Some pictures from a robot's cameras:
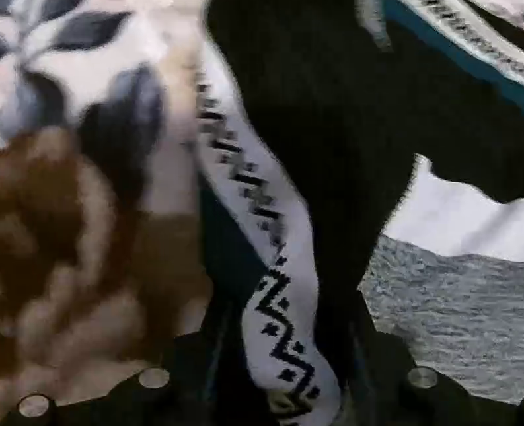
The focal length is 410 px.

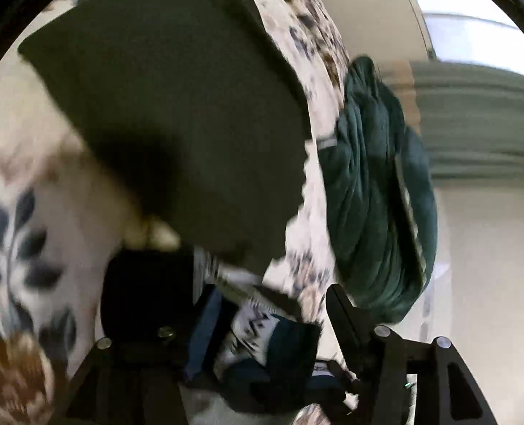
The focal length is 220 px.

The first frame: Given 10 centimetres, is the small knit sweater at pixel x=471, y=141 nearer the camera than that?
nope

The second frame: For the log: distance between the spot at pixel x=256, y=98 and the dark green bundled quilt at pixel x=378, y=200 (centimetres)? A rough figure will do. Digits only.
34

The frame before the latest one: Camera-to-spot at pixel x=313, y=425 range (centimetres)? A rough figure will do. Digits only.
10

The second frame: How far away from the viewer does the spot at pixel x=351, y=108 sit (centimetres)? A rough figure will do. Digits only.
53

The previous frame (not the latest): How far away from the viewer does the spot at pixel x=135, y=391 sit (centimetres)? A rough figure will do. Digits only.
8

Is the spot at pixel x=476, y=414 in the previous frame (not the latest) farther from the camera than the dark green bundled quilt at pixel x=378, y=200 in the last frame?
nope

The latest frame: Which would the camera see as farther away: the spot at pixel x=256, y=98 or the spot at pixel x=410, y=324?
spot at pixel x=410, y=324

